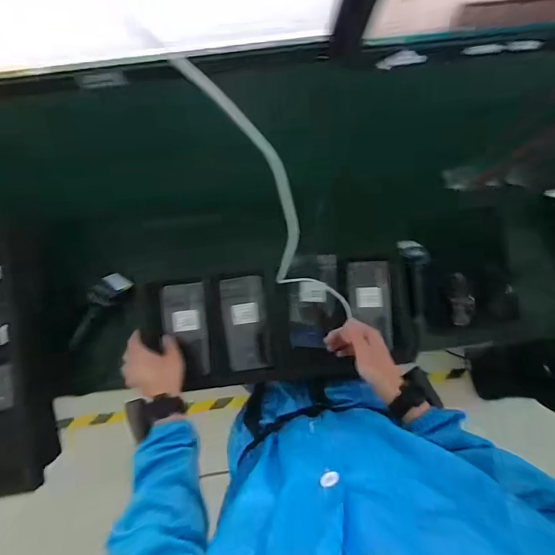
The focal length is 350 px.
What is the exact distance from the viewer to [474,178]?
76.1 cm

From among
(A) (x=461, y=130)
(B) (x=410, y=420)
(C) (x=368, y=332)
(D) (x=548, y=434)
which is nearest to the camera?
(B) (x=410, y=420)

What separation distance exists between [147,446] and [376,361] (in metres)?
0.339

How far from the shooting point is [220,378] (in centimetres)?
63.9

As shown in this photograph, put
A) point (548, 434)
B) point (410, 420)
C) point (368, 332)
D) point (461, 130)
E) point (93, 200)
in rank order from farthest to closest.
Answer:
point (548, 434)
point (93, 200)
point (461, 130)
point (368, 332)
point (410, 420)

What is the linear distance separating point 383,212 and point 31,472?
872 mm

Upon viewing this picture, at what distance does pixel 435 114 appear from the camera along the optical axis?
72.3 cm

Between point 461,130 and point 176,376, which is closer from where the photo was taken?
point 176,376

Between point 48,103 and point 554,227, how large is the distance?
108.7 cm

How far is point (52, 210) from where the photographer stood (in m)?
0.736

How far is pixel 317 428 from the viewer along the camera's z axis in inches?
18.32

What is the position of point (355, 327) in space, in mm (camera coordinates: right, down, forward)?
(124, 79, 554)

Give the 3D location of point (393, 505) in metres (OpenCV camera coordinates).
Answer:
(0.107, 0.210, 0.325)

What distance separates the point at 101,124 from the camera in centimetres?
75.9

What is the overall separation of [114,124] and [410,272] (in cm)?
70.4

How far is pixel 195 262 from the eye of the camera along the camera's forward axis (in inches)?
26.58

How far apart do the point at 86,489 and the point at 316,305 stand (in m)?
2.188

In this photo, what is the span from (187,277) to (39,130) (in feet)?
1.350

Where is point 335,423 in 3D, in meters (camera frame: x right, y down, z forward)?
(0.077, 0.196, 0.469)

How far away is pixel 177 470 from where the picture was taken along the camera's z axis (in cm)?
45.3

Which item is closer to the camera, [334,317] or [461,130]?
[334,317]

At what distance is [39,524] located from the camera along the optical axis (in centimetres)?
184.3

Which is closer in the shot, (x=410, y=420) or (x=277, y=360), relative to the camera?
(x=410, y=420)
